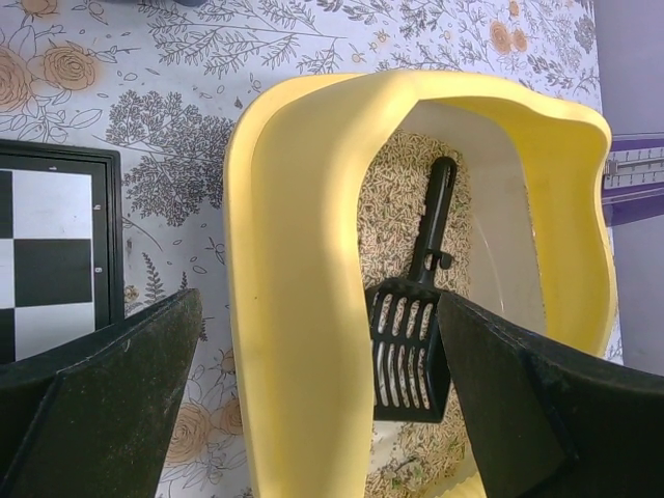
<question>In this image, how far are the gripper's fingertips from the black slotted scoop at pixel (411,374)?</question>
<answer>~22.8 centimetres.</answer>
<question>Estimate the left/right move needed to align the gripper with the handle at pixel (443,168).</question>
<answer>10.3 centimetres to the right.</answer>
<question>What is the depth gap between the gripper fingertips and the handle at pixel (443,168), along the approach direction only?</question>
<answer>~19.9 centimetres.</answer>
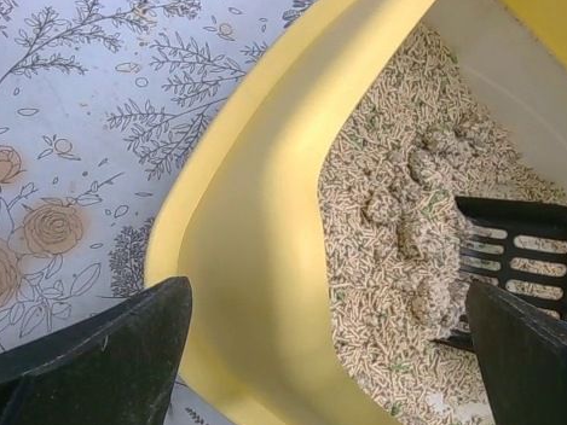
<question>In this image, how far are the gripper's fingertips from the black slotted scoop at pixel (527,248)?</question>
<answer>~20.4 centimetres.</answer>
